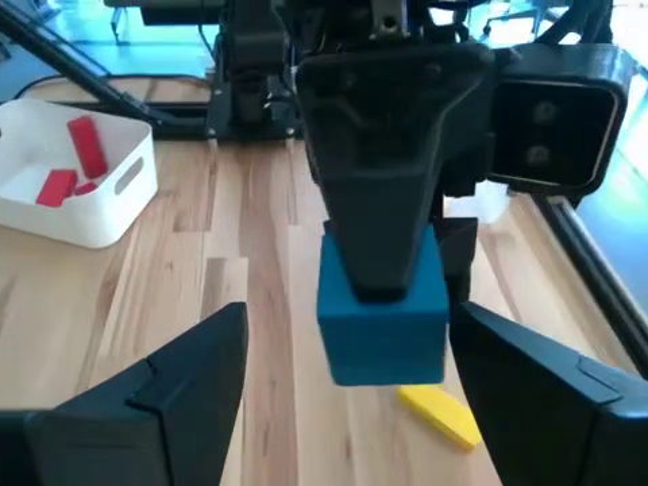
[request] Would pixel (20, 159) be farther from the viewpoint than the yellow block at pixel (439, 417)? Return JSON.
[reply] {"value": true}
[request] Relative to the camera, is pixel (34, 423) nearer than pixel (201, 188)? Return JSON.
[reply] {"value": true}
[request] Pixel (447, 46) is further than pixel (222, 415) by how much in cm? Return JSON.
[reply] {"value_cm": 4.0}
